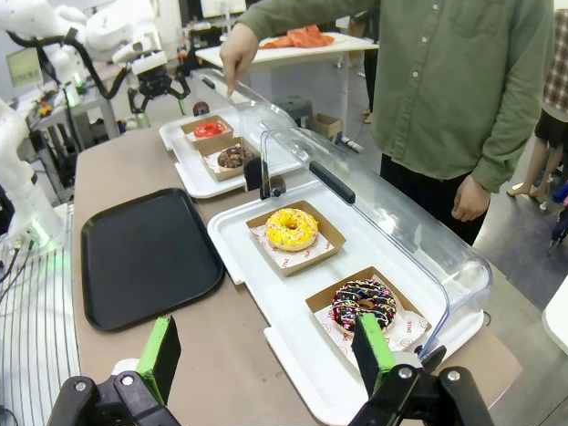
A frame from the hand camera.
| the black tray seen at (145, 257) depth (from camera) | 58.1 centimeters |
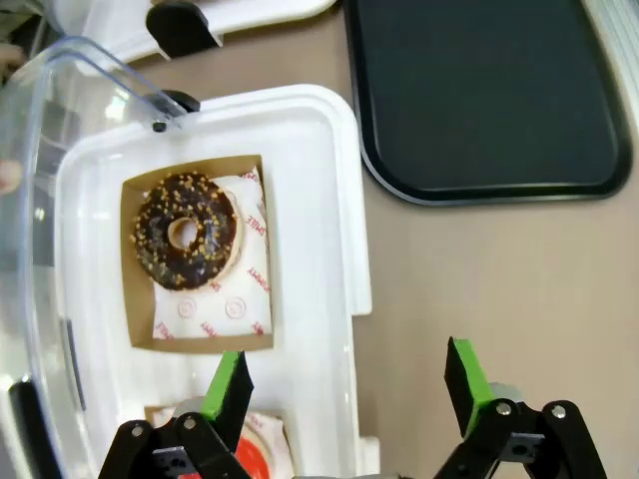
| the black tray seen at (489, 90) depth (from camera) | 27.0 centimeters |
